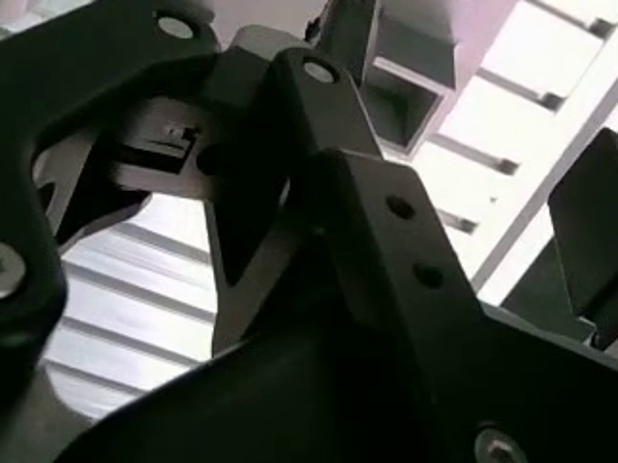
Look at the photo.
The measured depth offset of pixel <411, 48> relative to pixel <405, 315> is 211mm.
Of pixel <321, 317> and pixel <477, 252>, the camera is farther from pixel <477, 252>.
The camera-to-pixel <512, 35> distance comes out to 305mm.
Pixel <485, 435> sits 68mm from the camera.
